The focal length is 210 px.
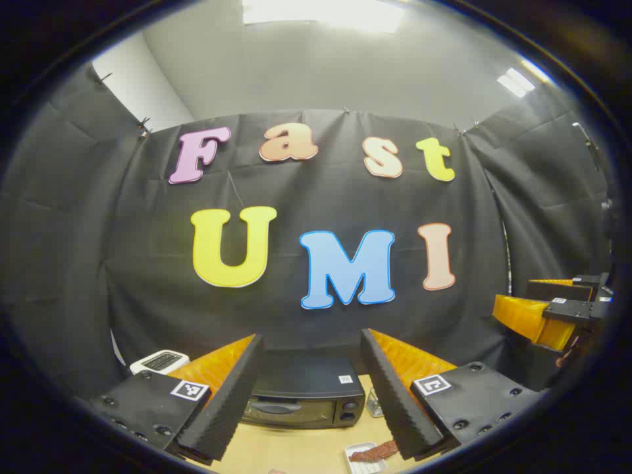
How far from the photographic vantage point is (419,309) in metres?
0.756

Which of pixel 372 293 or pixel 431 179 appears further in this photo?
pixel 431 179

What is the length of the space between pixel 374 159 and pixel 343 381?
3.137 ft

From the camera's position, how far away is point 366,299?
75.1 cm

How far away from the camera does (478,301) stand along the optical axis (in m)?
0.768

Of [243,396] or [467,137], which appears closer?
[243,396]

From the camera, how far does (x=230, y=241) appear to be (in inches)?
29.82

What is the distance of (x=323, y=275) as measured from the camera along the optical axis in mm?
752

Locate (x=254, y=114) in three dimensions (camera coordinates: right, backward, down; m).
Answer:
(-0.310, -0.893, -0.733)

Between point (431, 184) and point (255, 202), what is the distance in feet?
2.627

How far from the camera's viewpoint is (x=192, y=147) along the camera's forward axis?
2.702ft

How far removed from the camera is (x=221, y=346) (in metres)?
0.669

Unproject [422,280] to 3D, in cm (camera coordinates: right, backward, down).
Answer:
(44.9, -78.2, 20.3)

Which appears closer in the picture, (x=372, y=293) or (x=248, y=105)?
(x=372, y=293)

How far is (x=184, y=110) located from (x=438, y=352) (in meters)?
3.523

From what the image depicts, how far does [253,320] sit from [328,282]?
328 mm

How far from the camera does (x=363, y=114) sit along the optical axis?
0.927 m
